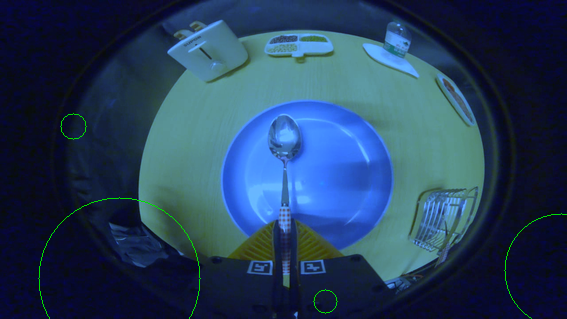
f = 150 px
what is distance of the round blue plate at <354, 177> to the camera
Looks like 16.8 centimetres.
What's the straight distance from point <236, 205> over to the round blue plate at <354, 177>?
Best guess: 15.4 centimetres.
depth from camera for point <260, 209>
It's 17.7 centimetres away.
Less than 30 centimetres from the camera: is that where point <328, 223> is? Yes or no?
Yes
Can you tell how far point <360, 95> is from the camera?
Point <360, 95> sits about 19.4 centimetres away.
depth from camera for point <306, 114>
The depth is 18.9 centimetres.
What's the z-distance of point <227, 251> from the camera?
That's 18.0 centimetres.
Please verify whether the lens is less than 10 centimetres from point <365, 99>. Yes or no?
No
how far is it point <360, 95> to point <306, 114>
About 11.4 centimetres apart.
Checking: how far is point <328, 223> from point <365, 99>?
~22.6 centimetres
